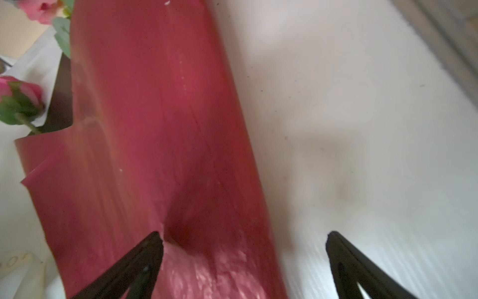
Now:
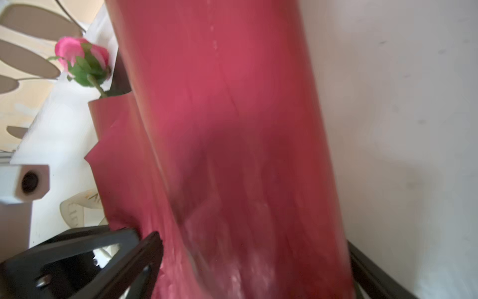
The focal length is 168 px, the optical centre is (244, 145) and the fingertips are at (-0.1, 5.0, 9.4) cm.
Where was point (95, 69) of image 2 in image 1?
[26, 106]
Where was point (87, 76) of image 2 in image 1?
[15, 114]
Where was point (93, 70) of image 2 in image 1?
[23, 107]
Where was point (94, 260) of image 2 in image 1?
out of view
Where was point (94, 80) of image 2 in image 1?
[24, 118]
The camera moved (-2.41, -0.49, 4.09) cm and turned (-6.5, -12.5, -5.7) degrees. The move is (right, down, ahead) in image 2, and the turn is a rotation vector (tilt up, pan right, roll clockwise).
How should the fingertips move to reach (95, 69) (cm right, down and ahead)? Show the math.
Same point in image 1: (26, 106)
Lens distortion: small, but non-square pixels can throw off triangulation
Depth by eye: about 21.5 cm
Right of the camera: about -19.2 cm
Down from the camera: about -9.2 cm
From the fingertips = (right, down, depth) - fingertips = (-19.2, -9.2, 21.5) - (-0.1, 5.0, 9.4) = (-19.1, -14.2, 12.1) cm
Between the fingers? no
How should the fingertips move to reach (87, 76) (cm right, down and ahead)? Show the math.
Same point in image 1: (15, 114)
Lens distortion: small, but non-square pixels can throw off triangulation
Depth by eye: about 21.1 cm
Right of the camera: about -19.8 cm
Down from the camera: about -8.3 cm
From the fingertips = (right, down, depth) - fingertips = (-19.8, -8.3, 21.1) - (-0.1, 5.0, 9.4) = (-19.7, -13.3, 11.7) cm
Between the fingers? no
